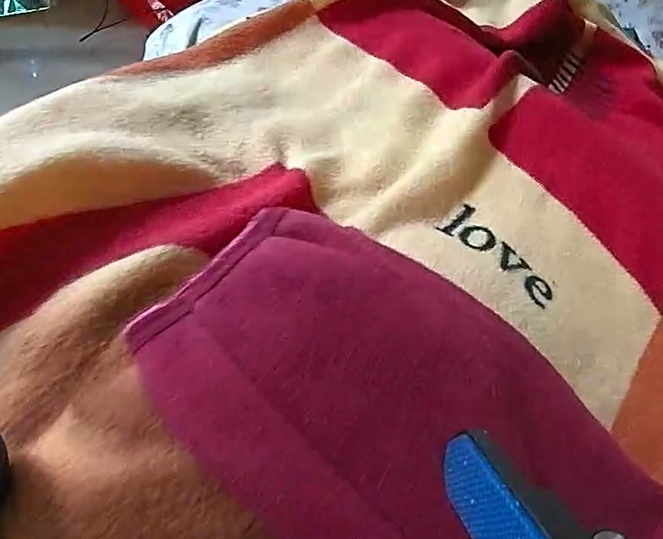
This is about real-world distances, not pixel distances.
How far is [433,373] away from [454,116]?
0.503 ft

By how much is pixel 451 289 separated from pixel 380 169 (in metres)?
0.075

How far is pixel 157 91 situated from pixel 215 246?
0.309 ft

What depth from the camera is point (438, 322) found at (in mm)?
134

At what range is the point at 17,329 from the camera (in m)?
0.120

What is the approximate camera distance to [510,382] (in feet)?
0.441

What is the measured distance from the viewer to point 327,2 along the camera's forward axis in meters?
0.278

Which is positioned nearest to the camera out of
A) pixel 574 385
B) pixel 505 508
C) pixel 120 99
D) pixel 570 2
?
pixel 505 508

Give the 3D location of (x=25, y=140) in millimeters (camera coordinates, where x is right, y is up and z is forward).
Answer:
(-99, 44, 147)

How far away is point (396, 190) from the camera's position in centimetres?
20.3

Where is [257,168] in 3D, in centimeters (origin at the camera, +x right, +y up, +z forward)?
(-2.8, 3.9, 19.6)

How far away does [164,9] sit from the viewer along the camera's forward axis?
3.861 feet

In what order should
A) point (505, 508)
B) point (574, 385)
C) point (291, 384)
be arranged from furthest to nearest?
point (574, 385), point (291, 384), point (505, 508)

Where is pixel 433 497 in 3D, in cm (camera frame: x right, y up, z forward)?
(2.5, -5.1, 11.0)

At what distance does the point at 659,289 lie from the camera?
211 millimetres

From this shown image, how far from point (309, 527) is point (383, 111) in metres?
0.186

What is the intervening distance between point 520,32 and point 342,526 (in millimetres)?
354

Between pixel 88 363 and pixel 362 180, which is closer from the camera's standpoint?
pixel 88 363

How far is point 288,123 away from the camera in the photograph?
0.222 meters

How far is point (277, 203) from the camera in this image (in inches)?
7.13

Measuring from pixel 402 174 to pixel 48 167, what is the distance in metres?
0.134

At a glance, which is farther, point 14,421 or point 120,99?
point 120,99

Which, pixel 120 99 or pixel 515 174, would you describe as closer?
pixel 120 99
